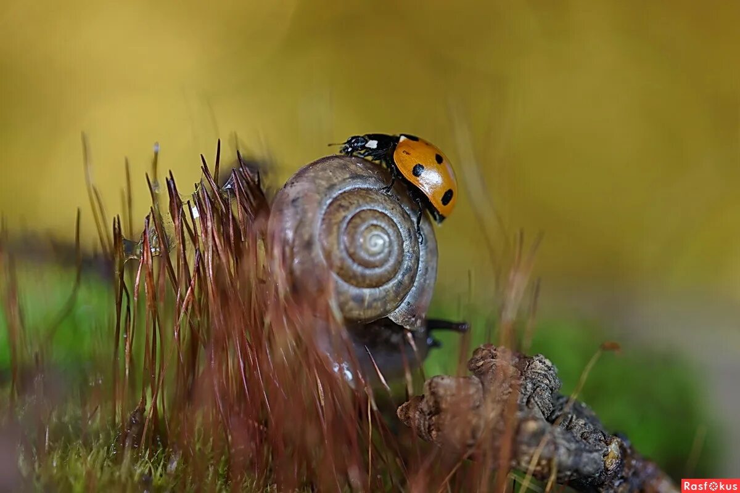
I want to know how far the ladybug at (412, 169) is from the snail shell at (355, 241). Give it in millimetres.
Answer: approximately 8 millimetres
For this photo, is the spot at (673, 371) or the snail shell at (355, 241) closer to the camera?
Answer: the snail shell at (355, 241)
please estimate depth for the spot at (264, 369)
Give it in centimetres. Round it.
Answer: approximately 5 centimetres
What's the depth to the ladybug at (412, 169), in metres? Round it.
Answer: approximately 0.05 metres
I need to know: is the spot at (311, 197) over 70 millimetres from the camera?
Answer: no
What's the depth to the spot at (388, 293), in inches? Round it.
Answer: approximately 2 inches
